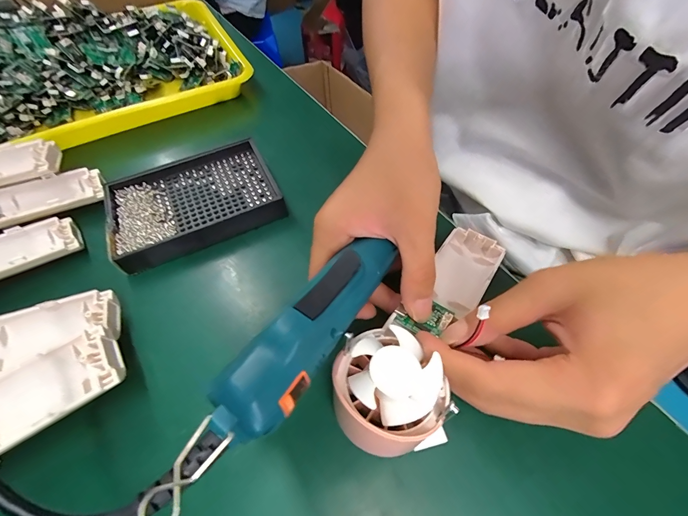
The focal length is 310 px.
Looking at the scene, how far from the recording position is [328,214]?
0.198 meters

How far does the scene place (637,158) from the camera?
0.229m

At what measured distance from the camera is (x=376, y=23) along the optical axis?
0.897 feet

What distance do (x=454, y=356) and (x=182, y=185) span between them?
0.265 meters

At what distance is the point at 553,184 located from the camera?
1.018 feet

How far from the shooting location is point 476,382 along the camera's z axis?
0.495ft

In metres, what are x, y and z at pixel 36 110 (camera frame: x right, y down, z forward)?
(-0.329, -0.158, 0.337)

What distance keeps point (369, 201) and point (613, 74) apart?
17.1cm

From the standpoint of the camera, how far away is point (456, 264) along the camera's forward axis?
251 mm

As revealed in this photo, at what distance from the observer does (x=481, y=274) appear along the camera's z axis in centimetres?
24.4

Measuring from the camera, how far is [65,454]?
194 millimetres

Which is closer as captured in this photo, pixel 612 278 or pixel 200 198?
pixel 612 278

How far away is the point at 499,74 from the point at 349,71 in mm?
1435

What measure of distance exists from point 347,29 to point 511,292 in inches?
60.43

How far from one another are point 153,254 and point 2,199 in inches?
6.09

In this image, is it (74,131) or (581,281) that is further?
(74,131)

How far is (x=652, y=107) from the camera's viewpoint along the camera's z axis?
0.194 m

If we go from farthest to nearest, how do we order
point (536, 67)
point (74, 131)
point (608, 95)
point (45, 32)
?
1. point (45, 32)
2. point (74, 131)
3. point (536, 67)
4. point (608, 95)

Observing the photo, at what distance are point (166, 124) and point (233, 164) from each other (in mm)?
130

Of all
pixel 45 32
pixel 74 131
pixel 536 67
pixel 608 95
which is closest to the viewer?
pixel 608 95

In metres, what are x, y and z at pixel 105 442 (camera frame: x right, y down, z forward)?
(-0.152, 0.117, 0.199)

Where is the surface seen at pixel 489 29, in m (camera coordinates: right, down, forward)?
(0.117, -0.184, 0.253)
